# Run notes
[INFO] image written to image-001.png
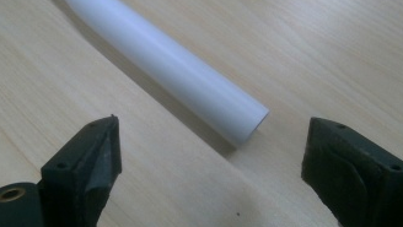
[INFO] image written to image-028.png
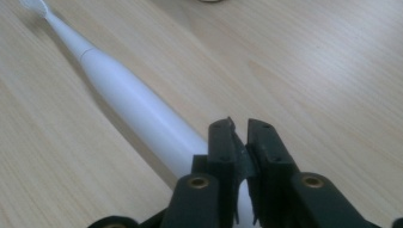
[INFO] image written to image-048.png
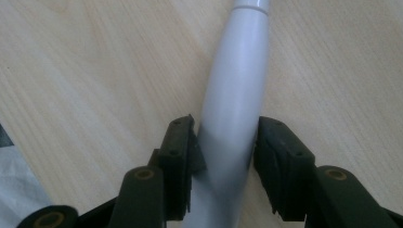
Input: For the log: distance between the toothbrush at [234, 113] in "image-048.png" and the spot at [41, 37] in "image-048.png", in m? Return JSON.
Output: {"result_m": 0.111}
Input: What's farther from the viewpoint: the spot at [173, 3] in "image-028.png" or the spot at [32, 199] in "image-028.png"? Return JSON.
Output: {"result": "spot at [173, 3] in \"image-028.png\""}
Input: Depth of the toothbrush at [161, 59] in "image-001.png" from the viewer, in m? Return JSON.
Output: {"result_m": 0.148}
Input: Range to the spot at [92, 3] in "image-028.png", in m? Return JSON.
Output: {"result_m": 0.228}
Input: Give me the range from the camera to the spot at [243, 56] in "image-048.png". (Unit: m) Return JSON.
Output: {"result_m": 0.086}
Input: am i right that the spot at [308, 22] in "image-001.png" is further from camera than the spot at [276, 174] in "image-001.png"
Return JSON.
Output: {"result": true}
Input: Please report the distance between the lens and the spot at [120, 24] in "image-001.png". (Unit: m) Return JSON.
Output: {"result_m": 0.155}
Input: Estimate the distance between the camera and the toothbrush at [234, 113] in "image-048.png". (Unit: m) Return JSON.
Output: {"result_m": 0.087}
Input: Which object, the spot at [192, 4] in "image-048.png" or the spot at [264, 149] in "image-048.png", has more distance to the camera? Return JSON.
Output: {"result": "spot at [192, 4] in \"image-048.png\""}
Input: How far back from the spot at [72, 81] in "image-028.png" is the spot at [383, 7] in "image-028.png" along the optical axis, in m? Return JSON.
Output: {"result_m": 0.096}
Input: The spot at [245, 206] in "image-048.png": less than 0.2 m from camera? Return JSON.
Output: {"result": true}
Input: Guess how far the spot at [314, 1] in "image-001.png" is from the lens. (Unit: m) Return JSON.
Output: {"result_m": 0.215}
